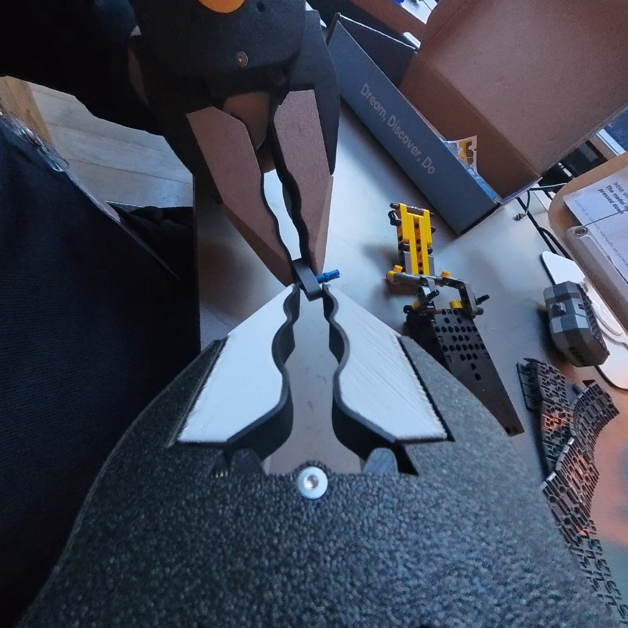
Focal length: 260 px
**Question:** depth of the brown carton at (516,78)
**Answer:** 427 mm

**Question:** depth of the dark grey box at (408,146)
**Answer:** 342 mm

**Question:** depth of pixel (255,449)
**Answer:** 68 mm

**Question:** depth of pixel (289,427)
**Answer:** 77 mm

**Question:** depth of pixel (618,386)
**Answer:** 338 mm

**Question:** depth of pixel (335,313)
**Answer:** 110 mm

